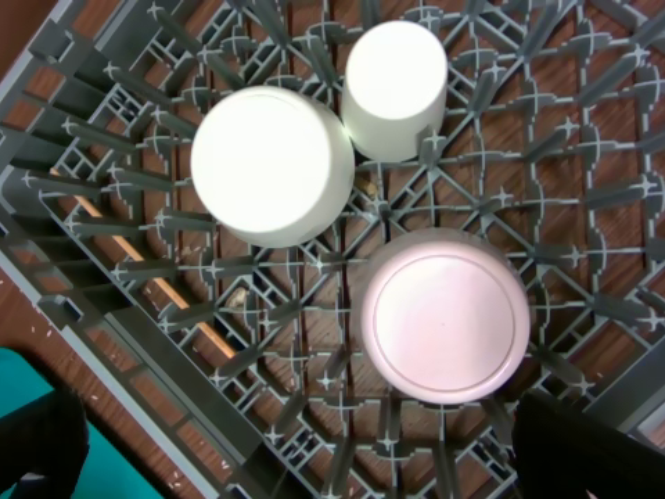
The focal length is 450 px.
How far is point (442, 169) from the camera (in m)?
0.35
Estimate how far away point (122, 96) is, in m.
0.41
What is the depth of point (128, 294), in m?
0.40
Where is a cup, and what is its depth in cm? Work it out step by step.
Position in the image: (396, 85)
Edge pixels: (344, 87), (445, 95)
Apparent size = sqrt((445 - 344)^2 + (95 - 87)^2) = 101 px
Physical size ≈ 5.8 cm
Distance from the camera = focal length * physical size / apparent size = 450 * 5.8 / 101 = 25.8 cm
